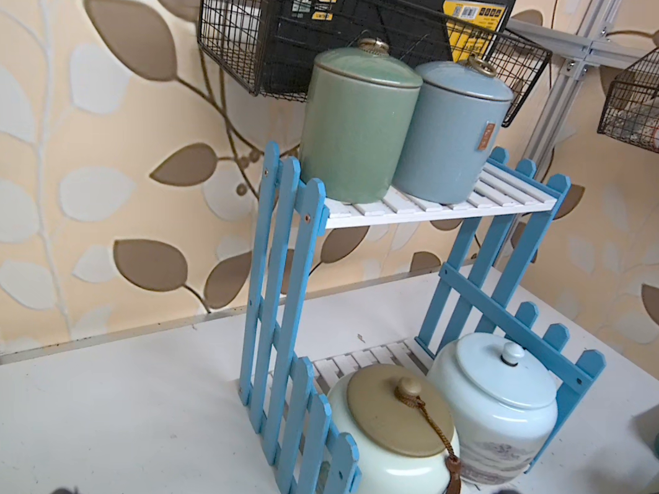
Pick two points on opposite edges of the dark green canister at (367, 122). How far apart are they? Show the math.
Physical span ≈ 7.5 cm
Opposite edges: (307, 104), (406, 134)
Span in the image = √((406 − 307)² + (134 − 104)²) = 103 px
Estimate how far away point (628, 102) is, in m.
0.589
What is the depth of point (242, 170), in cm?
55.8
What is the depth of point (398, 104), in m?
0.284
